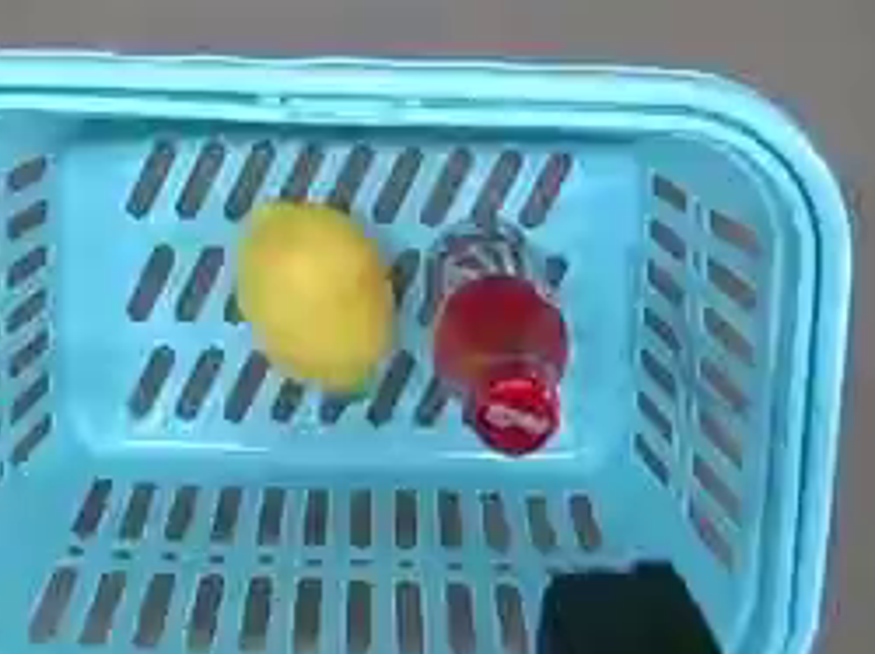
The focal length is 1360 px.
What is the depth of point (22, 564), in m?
0.524
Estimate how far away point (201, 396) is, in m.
0.623
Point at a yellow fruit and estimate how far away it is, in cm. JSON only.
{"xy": [309, 278], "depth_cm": 55.4}
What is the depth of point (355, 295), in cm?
55.7
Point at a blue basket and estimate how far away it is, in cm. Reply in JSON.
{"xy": [208, 554], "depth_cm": 54.7}
